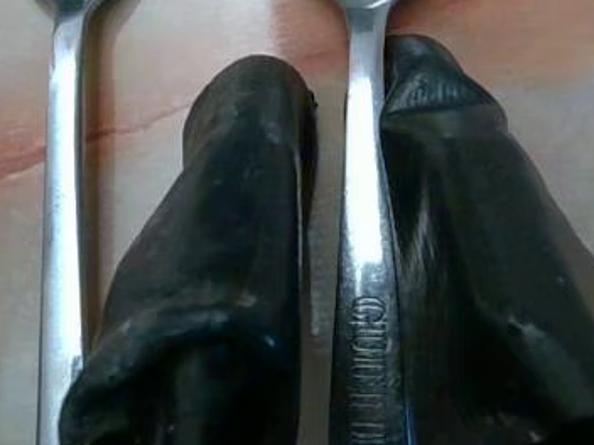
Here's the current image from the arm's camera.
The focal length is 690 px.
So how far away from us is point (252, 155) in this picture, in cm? 7.6 cm
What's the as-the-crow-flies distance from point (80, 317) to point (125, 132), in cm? 2.9 cm
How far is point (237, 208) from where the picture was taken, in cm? 6.7 cm
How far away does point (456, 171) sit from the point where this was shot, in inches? 2.9 in
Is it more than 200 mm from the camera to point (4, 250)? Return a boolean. false
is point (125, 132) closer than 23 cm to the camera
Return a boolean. true
